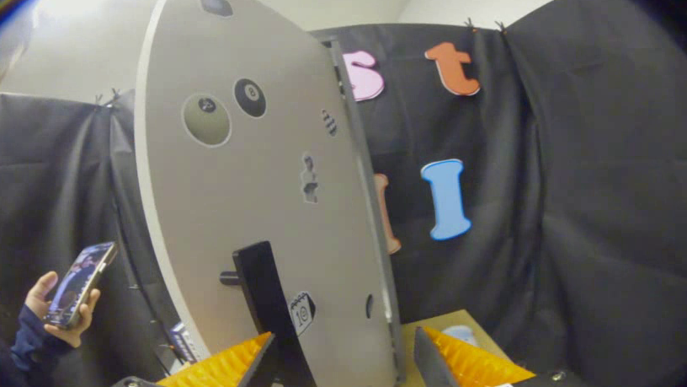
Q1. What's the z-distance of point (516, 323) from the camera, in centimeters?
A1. Roughly 105.5 cm.

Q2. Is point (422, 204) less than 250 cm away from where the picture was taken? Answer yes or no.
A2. Yes.

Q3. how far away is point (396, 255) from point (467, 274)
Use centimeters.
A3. Roughly 33.6 cm.

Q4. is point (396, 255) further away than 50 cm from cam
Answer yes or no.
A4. Yes.

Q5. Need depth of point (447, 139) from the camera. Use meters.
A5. Roughly 1.007 m.

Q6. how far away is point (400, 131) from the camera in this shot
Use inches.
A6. Roughly 39.6 in.

